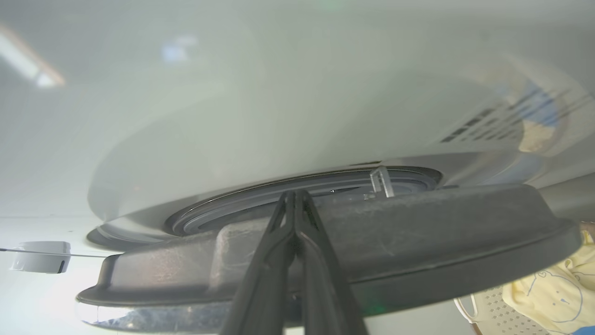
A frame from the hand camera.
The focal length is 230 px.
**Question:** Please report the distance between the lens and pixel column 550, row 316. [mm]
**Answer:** 304 mm

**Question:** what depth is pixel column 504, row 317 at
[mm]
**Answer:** 410 mm

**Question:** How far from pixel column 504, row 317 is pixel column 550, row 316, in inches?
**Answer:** 5.0 in

